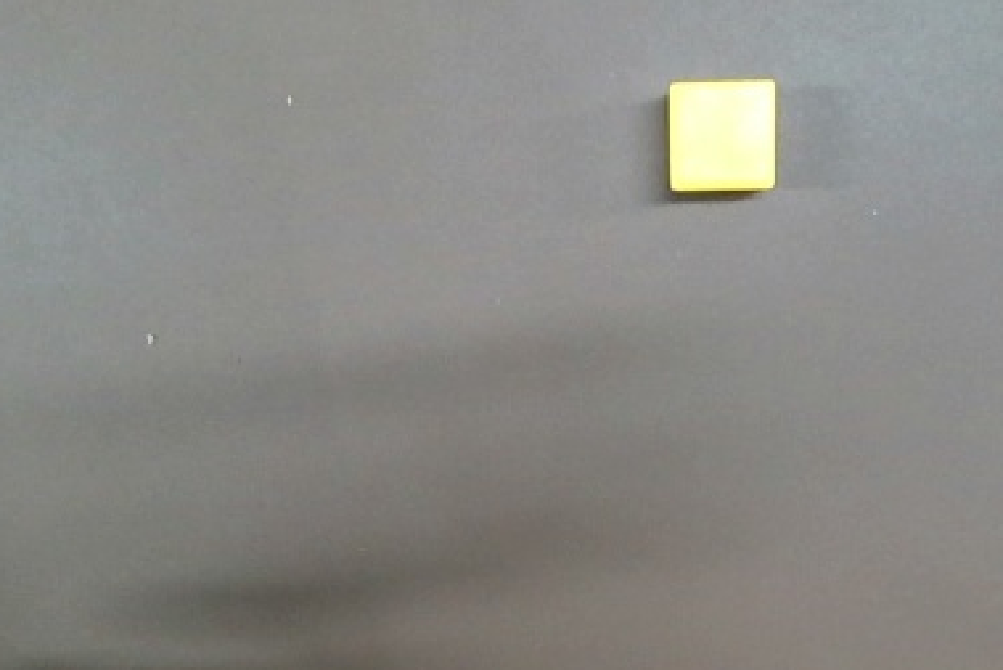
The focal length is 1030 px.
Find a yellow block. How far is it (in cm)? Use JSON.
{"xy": [718, 117], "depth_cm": 49.4}
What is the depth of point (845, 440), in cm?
56.9
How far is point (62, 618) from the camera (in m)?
0.620
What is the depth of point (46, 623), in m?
0.621
